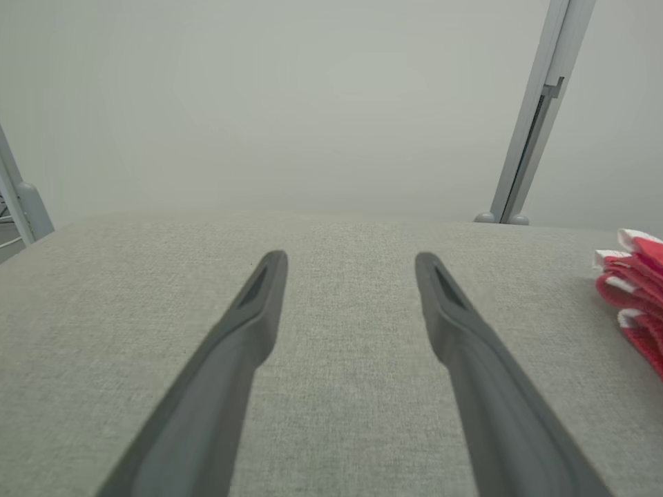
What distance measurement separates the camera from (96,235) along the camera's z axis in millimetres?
365

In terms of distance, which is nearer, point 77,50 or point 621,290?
point 621,290

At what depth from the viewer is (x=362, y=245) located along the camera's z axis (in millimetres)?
334

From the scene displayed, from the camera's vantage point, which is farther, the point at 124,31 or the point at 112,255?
the point at 124,31

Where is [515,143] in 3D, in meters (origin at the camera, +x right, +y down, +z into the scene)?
(0.344, -0.196, 0.598)

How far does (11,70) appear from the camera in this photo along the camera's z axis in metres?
0.64

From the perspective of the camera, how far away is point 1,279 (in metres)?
0.30

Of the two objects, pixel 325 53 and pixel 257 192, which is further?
pixel 257 192

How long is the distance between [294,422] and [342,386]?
0.107 ft

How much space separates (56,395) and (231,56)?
1.840ft

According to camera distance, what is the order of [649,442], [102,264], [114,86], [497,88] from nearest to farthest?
[649,442]
[102,264]
[497,88]
[114,86]

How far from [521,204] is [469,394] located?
2.333 feet

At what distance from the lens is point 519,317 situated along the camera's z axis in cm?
23.9

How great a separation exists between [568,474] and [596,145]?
0.74m

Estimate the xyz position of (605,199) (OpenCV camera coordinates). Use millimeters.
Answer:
(558, -99, 632)

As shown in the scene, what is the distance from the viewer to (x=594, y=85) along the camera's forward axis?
527 mm

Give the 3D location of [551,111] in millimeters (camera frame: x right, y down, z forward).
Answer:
(394, -246, 561)

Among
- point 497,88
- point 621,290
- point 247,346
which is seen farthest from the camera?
point 497,88

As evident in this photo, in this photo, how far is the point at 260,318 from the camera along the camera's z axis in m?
0.08

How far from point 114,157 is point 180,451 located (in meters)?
0.80

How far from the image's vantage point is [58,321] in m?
0.25

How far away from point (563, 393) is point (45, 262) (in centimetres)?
41.9

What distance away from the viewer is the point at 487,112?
0.57 metres
